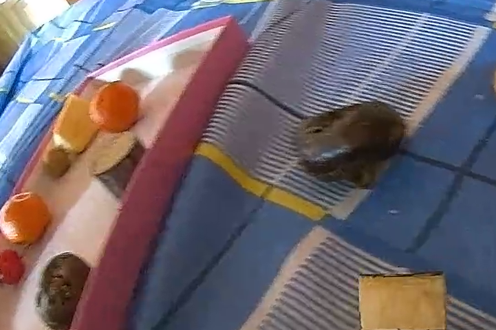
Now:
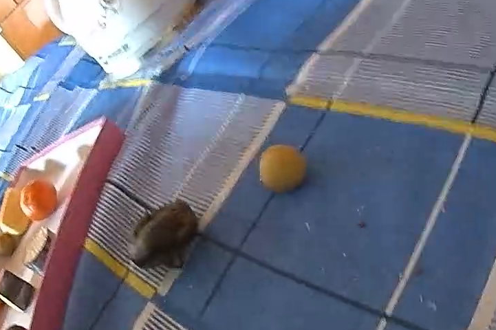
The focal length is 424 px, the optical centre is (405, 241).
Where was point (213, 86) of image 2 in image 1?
[378, 3]
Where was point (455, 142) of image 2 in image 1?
out of view
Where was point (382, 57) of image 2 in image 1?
out of view
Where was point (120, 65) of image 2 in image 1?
out of view
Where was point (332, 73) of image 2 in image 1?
out of view
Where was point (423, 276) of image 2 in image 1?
out of view
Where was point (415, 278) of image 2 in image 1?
out of view
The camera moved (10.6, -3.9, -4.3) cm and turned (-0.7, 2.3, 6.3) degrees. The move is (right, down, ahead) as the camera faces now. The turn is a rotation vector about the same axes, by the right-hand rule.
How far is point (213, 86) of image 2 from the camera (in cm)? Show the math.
Match in image 1: (378, 3)
Lens distortion: too large to triangulate
Depth by eye ≈ 29.7 cm
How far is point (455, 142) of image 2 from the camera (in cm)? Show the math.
Match in image 1: out of view, so can't triangulate
Depth by eye ≈ 21.8 cm
